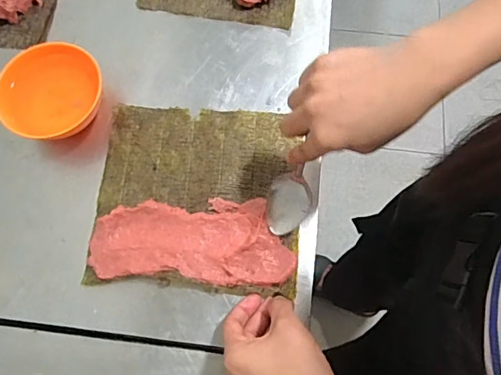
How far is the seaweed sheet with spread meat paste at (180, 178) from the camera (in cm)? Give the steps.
Endpoints: (204, 110), (204, 291)
Actual size ≈ 17.9 cm
Size in pixels = 291 − 110 = 181 px
Focal length ≈ 440 px
Distance = focal length × actual size / size in pixels = 440 × 17.9 / 181 = 43.5 cm
